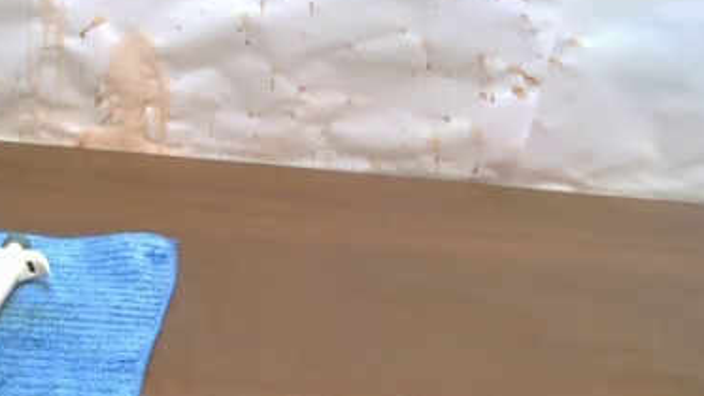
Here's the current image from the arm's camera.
Q: Work out how far the spot at [318, 29] is from the camera's viewpoint. Answer in centimeters. A rough figure will do. Leave out the unit.
A: 58
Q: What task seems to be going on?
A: It looks like a cleaning or wiping task, though nothing is visibly being wiped at this moment.
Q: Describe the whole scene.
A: A brown, wood-like surface fills most of the view, with a crinkled whitish sheet marked by brown stains and drips along the top. A blue ribbed cloth lies at the lower left, with part of a white object on it at the edge of the view.
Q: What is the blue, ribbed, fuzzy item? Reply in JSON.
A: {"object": "cloth"}
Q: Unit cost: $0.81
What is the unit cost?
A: The unit cost is $0.81.
Q: What is the distance between the camera and the point at [491, 195]? Answer in centimeters. A rough figure will do. Leave out the unit.
A: 64
Q: camera to the point at [440, 131] distance pls
Answer in centimeters. A rough figure will do. Leave out the unit.
A: 64
